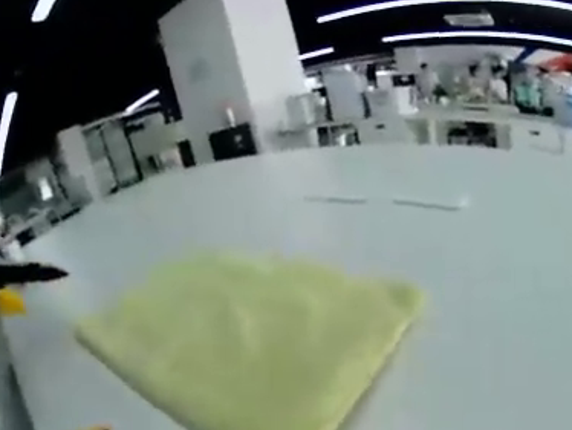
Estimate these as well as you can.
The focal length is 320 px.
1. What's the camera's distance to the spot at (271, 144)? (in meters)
approximately 3.137 m
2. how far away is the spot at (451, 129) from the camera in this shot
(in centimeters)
approximately 463.3 cm
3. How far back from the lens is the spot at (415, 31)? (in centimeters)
approximately 560.0 cm
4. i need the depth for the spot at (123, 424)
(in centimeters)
approximately 19.4 cm
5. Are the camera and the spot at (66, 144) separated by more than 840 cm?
no
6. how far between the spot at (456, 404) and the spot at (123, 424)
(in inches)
approximately 10.0 in
